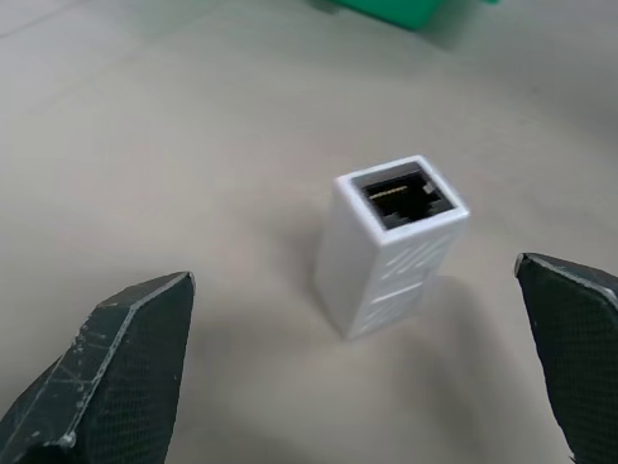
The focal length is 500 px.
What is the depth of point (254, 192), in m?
0.133
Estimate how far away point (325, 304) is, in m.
0.114
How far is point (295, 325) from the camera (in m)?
0.110
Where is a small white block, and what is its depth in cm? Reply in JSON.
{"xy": [396, 220], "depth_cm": 9.3}
